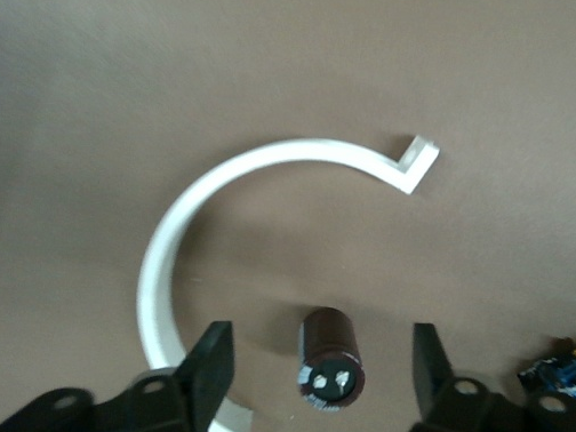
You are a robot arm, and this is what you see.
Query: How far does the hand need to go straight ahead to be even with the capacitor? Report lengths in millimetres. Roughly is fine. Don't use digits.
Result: twenty-eight millimetres
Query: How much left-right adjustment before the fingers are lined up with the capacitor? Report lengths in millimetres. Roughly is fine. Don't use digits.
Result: right by two millimetres
